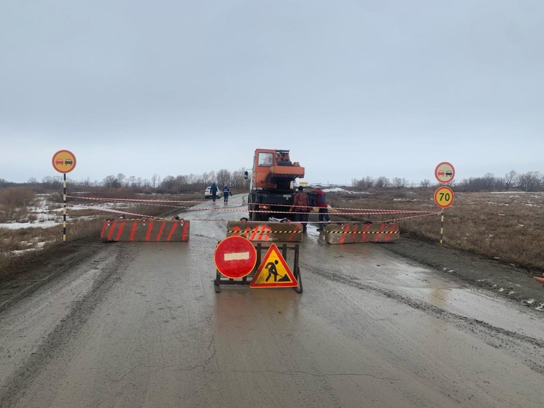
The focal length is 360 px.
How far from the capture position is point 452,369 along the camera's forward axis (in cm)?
396

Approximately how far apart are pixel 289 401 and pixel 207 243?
29.1 feet

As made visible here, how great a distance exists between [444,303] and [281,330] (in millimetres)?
3210

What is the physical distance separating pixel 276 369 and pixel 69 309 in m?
3.46

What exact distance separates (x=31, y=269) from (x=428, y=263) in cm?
953

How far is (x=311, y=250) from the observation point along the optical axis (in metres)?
11.0

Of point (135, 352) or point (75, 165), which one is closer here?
point (135, 352)

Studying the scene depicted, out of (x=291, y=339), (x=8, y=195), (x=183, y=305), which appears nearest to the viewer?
(x=291, y=339)

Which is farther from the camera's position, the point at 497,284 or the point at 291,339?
the point at 497,284

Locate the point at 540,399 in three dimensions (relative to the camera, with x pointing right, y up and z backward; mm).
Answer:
(2539, -1844, -3425)

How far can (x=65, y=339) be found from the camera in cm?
442

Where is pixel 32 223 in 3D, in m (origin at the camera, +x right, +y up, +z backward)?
(-12.95, -1.04, -19.71)

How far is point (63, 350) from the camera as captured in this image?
162 inches

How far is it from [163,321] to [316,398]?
2.59 m

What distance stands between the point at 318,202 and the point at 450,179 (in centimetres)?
537

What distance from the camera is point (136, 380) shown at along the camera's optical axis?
11.5 ft

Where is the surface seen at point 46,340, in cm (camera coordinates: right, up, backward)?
(-269, -163, -436)

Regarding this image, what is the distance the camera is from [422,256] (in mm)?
10604

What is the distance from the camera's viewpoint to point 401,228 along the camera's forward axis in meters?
15.9

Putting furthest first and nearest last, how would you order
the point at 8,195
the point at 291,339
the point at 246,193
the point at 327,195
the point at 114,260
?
the point at 246,193 > the point at 327,195 > the point at 8,195 > the point at 114,260 > the point at 291,339

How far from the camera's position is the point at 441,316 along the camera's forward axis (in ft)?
18.5

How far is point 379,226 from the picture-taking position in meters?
12.9
